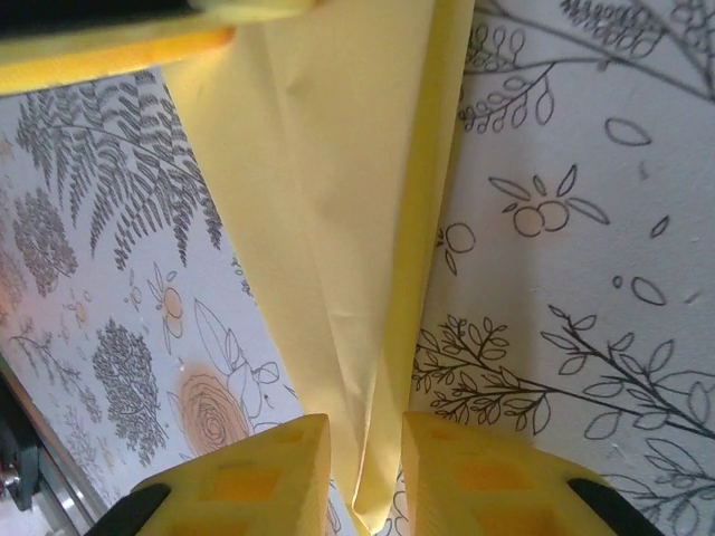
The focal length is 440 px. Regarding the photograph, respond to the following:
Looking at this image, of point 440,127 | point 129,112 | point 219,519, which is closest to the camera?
point 219,519

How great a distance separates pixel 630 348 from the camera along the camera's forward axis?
0.068 meters

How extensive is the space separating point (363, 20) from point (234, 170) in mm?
50

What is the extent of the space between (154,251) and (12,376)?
0.742 feet

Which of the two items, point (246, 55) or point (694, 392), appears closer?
point (694, 392)

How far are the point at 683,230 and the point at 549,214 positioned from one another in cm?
1.8

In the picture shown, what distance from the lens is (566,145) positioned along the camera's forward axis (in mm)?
68

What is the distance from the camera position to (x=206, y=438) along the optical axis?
0.490ft

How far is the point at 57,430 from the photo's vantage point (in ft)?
0.815

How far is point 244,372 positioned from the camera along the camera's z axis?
12.9 centimetres

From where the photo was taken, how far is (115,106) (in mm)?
147

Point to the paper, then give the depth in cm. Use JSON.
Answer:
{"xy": [324, 201], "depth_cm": 9.4}

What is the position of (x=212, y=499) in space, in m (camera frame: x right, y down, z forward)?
(-0.021, 0.032, 0.060)

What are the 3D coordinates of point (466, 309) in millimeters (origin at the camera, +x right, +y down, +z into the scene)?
(20, 8, 83)

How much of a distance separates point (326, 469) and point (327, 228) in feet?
0.161

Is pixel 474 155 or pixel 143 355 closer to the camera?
pixel 474 155

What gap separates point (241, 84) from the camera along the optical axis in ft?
0.340

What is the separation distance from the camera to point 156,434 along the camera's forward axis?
0.172 metres
